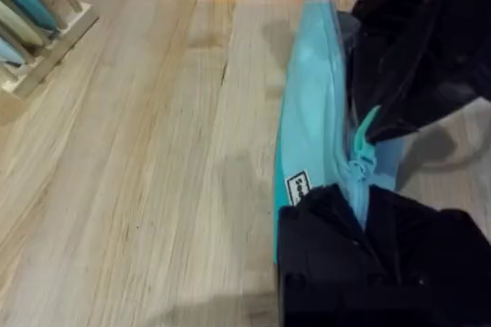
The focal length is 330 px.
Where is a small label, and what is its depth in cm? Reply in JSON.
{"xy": [297, 183], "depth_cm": 21.6}
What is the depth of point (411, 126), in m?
0.165
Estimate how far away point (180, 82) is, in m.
0.335
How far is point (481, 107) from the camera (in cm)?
30.5
